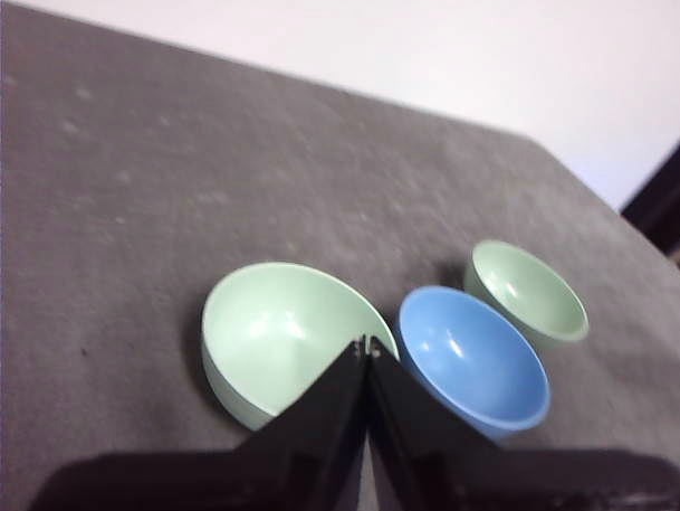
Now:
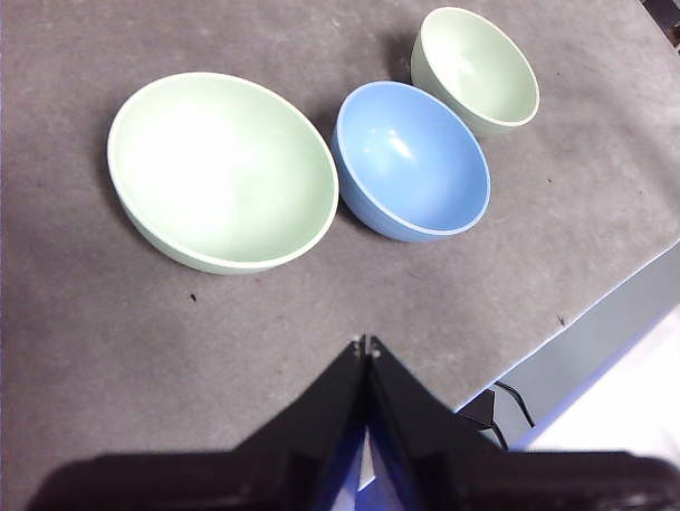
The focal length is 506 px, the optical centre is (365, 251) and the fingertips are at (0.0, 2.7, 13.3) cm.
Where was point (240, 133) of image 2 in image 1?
[311, 317]
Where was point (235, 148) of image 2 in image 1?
[304, 329]
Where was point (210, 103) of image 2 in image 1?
[290, 289]
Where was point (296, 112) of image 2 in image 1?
[362, 299]
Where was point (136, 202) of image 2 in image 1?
[219, 358]
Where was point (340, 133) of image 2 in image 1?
[401, 323]
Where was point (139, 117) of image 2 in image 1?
[233, 292]
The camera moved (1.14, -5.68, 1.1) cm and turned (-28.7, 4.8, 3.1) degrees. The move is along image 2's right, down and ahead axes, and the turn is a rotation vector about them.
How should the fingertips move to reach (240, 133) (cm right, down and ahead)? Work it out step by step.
Same point in image 1: (311, 317)
Lens distortion: small
Corrected for the turn = (311, 317) rotated by (28.7, -4.8, -3.1) degrees = (259, 58)
Disparity in y = 58 − 133 = -75 px
Pixels from centre = 58 − 251 = -193 px
Depth = (focal length × move down − pixels from centre × move ahead) ÷ disparity = (506 × (-5.68) − (-193) × 1.1) ÷ (-75) = (-2874.08 − (-212.3)) ÷ (-75) = -2661.78 ÷ (-75) = 35.5 cm
Right of the camera = (x − centre x) × depth ÷ focal length = (240 − 365) × 35.5 ÷ 506 = -8.8 cm
Down from the camera = (y − centre y) × depth ÷ focal length = (133 − 251) × 35.5 ÷ 506 = -8.3 cm
Offset = (right, down, depth) − fingertips = (-8.8, -8.3, 35.5) − (0.0, 2.7, 13.3) = (-8.8, -11.0, 22.2) cm
Would the fingertips close on that exact spot? no
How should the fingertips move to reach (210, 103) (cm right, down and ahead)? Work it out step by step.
Same point in image 1: (290, 289)
Lens distortion: small
Corrected for the turn = (290, 289) rotated by (28.7, -4.8, -3.1) degrees = (231, 26)
Disparity in y = 26 − 103 = -77 px
Pixels from centre = 26 − 251 = -225 px
Depth = (focal length × move down − pixels from centre × move ahead) ÷ disparity = (506 × (-5.68) − (-225) × 1.1) ÷ (-77) = (-2874.08 − (-247.5)) ÷ (-77) = -2626.58 ÷ (-77) = 34.1 cm
Right of the camera = (x − centre x) × depth ÷ focal length = (210 − 365) × 34.1 ÷ 506 = -10.4 cm
Down from the camera = (y − centre y) × depth ÷ focal length = (103 − 251) × 34.1 ÷ 506 = -10.0 cm
Offset = (right, down, depth) − fingertips = (-10.4, -10.0, 34.1) − (0.0, 2.7, 13.3) = (-10.4, -12.7, 20.8) cm
Would the fingertips close on that exact spot? no
